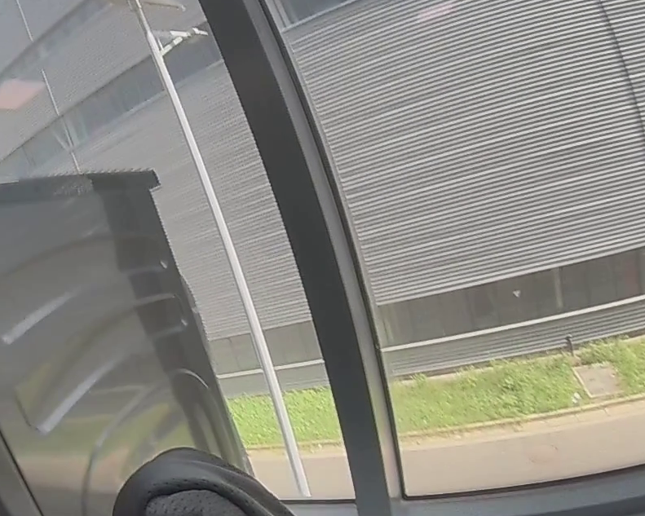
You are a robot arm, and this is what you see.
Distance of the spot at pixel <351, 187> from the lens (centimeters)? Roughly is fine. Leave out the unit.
77
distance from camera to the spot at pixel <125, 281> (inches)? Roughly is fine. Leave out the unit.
17
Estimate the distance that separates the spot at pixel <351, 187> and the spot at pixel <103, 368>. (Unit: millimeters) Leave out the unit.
535
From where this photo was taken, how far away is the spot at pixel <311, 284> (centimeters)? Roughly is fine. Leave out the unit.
68
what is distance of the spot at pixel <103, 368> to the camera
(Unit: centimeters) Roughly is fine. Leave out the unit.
36
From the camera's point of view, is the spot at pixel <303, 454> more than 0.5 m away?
Yes
